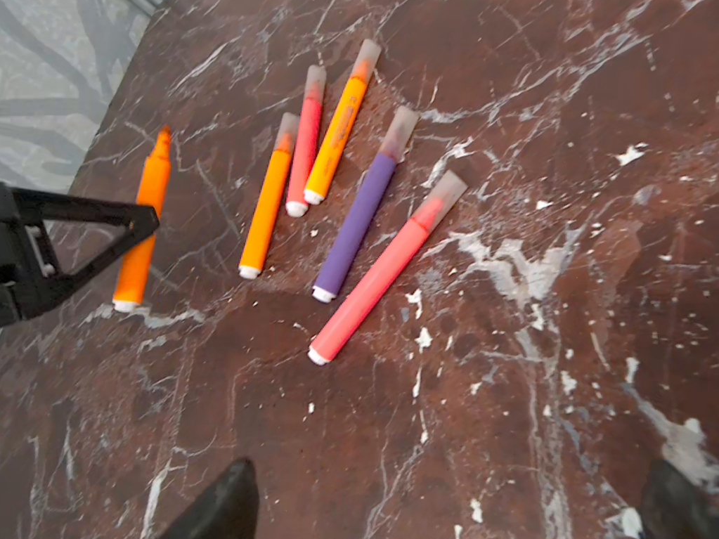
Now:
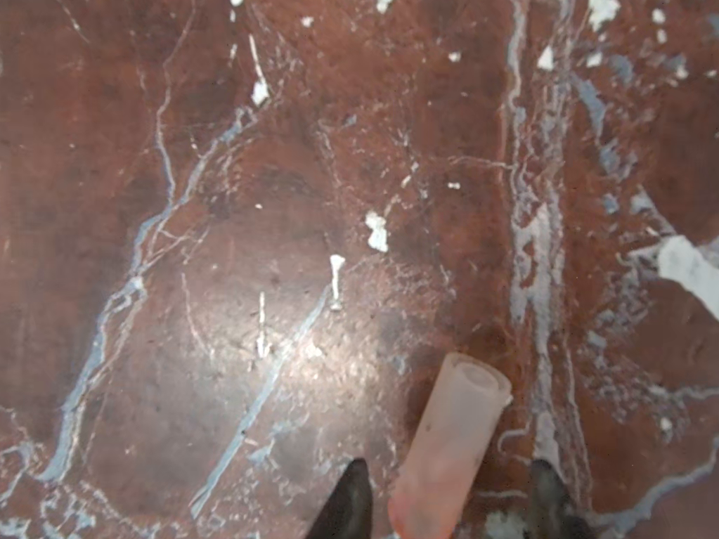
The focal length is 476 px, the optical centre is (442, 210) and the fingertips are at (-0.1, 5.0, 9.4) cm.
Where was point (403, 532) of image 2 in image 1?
out of view
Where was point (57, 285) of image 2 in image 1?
out of view
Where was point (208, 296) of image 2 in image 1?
out of view
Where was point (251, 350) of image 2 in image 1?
out of view
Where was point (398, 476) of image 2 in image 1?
out of view
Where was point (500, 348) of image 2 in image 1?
out of view
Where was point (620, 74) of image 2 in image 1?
[583, 416]
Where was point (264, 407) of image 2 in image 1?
out of view
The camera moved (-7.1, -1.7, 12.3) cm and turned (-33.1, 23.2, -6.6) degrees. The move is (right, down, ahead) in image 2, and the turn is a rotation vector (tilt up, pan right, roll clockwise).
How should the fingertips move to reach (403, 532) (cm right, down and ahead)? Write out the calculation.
In image 1: out of view, so can't triangulate
Estimated depth ≈ 10.2 cm
Right of the camera ≈ -0.8 cm
Down from the camera ≈ 6.5 cm
Offset = (right, down, depth) − fingertips = (-0.8, 6.5, 10.2) − (-0.1, 5.0, 9.4) = (-0.7, 1.5, 0.8) cm
Between the fingers? maybe
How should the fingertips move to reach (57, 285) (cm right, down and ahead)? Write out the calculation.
In image 1: out of view, so can't triangulate
Estimated depth ≈ 11.9 cm
Right of the camera = (x − centre x) × depth ÷ focal length = (57 − 442) × 11.9 ÷ 476 = -9.6 cm
Down from the camera = (y − centre y) × depth ÷ focal length = (285 − 210) × 11.9 ÷ 476 = 1.9 cm
Offset = (right, down, depth) − fingertips = (-9.6, 1.9, 11.9) − (-0.1, 5.0, 9.4) = (-9.5, -3.1, 2.5) cm
Between the fingers? no
